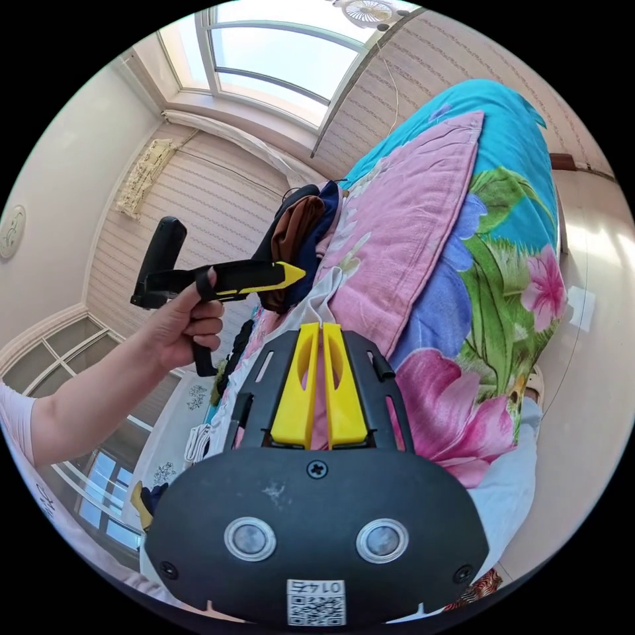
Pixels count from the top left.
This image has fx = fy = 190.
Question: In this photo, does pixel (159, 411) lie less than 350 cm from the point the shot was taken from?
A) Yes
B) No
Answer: A

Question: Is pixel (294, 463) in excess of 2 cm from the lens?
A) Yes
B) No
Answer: A

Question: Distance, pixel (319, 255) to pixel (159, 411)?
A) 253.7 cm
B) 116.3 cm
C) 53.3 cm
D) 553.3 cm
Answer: A

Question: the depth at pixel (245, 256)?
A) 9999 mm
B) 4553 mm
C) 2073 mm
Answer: C

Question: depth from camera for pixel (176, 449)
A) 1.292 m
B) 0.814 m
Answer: A

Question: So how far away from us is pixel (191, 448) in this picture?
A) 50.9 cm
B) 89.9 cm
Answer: B

